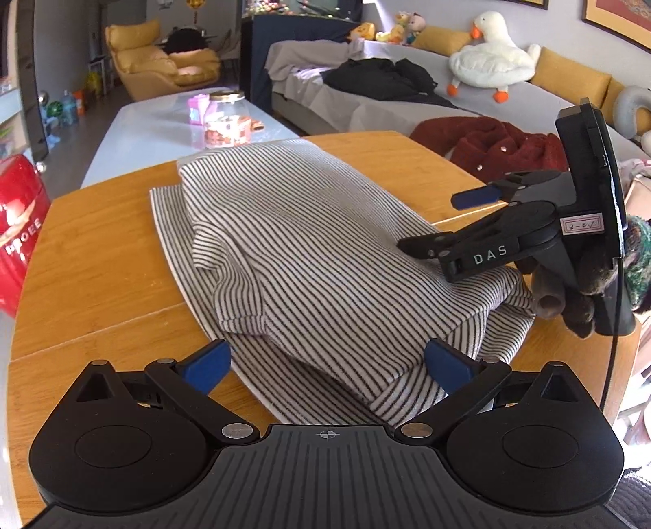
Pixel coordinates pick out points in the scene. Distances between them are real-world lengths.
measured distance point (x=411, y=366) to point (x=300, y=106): 1912 mm
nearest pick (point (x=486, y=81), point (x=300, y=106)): point (x=486, y=81)
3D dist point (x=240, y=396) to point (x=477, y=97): 1639 mm
